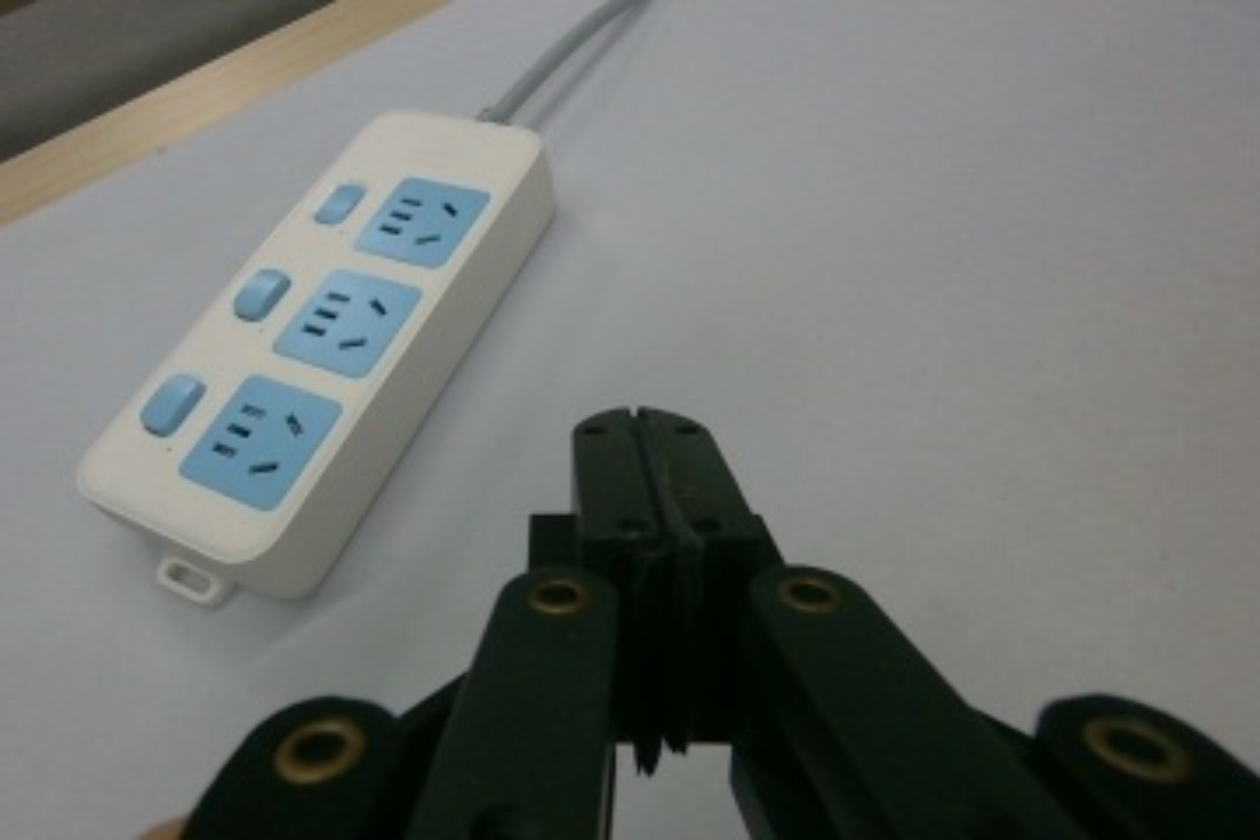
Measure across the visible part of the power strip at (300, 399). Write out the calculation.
Physical span ≈ 17.5 cm
Edge pixels: (158, 570), (523, 132)
Span in the image = √((523 - 158)² + (570 - 132)²) = 570 px
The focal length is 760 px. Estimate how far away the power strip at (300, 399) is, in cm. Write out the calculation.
Depth = focal length × physical span / span in the image = 760 × 17.5 / 570 = 23.3 cm
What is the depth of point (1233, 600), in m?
0.173
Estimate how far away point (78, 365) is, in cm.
26.9
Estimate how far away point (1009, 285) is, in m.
0.230
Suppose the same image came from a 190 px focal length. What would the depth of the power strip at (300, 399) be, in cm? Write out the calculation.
Depth = focal length × physical span / span in the image = 190 × 17.5 / 570 = 5.8 cm
